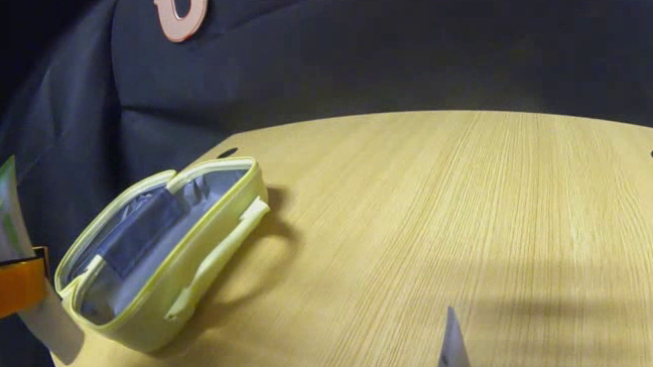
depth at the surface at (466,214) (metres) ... 0.292
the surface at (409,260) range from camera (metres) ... 0.263
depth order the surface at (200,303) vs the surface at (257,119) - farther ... surface at (257,119)
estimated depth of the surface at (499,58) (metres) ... 0.431
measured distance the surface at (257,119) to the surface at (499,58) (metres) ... 0.545
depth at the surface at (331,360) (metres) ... 0.203
